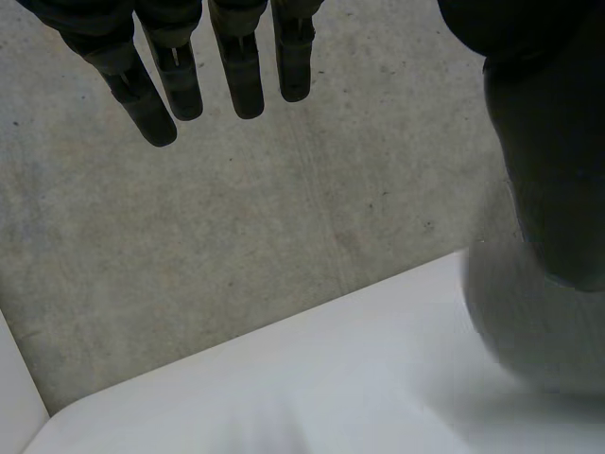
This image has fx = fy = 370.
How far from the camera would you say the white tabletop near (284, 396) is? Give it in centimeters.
Approximately 45.1 centimeters.
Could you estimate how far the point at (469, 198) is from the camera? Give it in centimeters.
Approximately 79.4 centimeters.
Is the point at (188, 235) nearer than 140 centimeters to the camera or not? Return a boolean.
True
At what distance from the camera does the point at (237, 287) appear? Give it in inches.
Approximately 27.3 inches.
